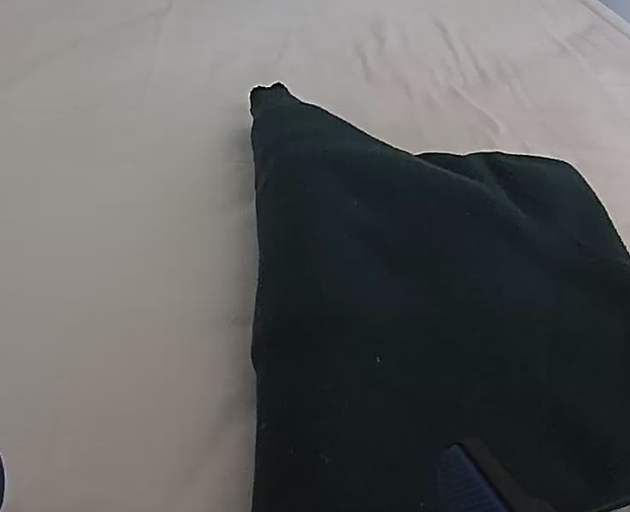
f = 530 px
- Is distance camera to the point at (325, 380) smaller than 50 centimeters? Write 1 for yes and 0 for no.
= 1
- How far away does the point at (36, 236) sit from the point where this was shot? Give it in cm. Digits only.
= 32.8
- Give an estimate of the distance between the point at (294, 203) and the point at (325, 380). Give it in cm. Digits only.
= 11.2
